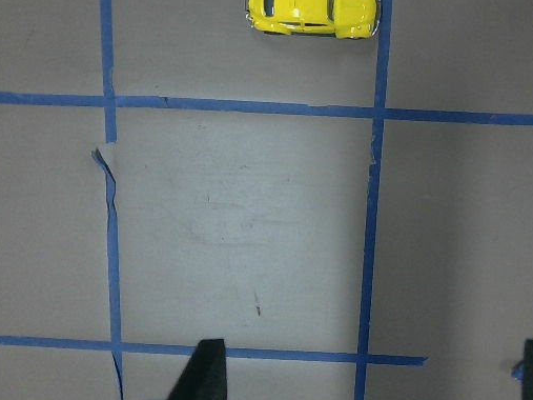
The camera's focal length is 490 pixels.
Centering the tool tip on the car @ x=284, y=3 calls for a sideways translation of 0.054 m to the left.
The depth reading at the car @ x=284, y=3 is 0.392 m.
